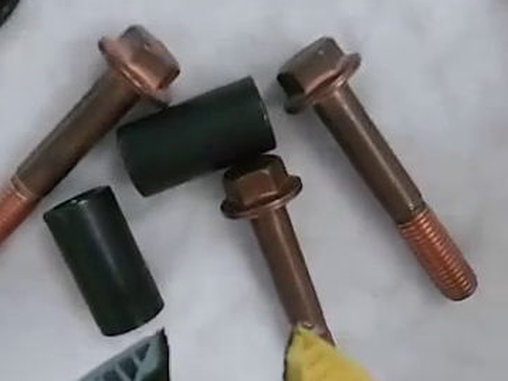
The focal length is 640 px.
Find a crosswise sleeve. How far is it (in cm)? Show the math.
Pixel: (195, 136)
Edges: (123, 164), (267, 111)
Size in pixels = √((267 - 123)² + (164 - 111)²) = 153 px
Actual size ≈ 3.7 cm
Distance from the camera = focal length · actual size / size in pixels = 640 · 3.7 / 153 = 15.5 cm
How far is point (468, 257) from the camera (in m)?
0.174
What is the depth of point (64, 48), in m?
0.166
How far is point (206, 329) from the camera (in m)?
0.180
